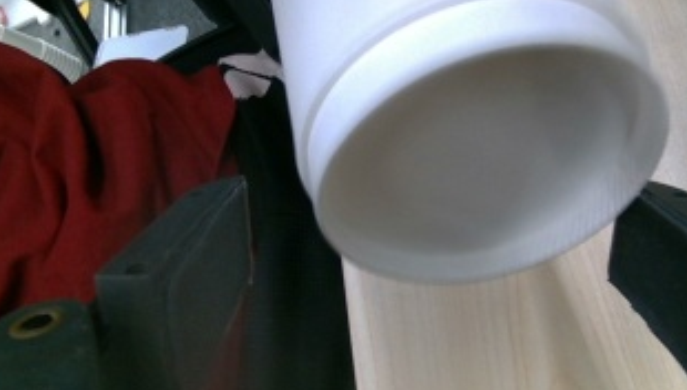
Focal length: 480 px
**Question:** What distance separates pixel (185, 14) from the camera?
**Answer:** Roughly 1319 millimeters

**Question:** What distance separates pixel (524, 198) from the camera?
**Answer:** Roughly 91 millimeters

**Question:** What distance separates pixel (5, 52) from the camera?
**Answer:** Roughly 330 millimeters

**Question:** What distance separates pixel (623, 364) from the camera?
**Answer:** Roughly 146 millimeters

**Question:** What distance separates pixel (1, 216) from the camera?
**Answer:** Roughly 259 millimeters

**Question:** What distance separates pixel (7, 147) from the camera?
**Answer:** Roughly 287 millimeters

